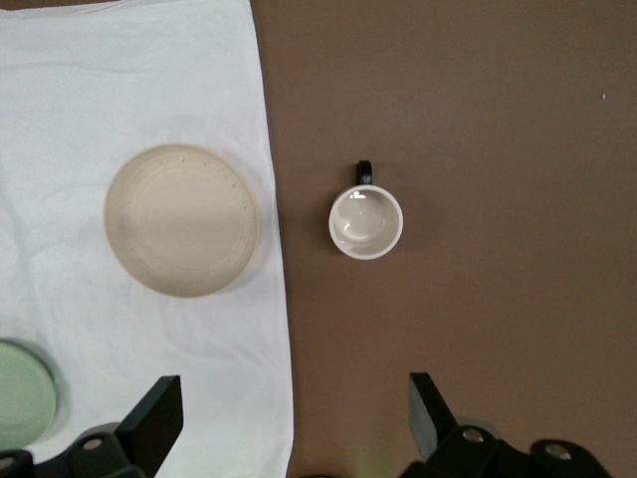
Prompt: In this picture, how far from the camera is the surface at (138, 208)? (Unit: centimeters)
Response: I'd say 56.9 centimeters.

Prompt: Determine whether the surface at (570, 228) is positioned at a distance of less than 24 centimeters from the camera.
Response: nope

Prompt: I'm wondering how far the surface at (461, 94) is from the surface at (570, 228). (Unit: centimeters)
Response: 26.2 centimeters

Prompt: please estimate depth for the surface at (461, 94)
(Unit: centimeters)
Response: Somewhere near 54.1 centimeters.

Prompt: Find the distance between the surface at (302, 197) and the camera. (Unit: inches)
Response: About 22.6 inches from the camera.

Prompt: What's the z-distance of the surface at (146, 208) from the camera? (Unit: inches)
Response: 22.4 inches or so.

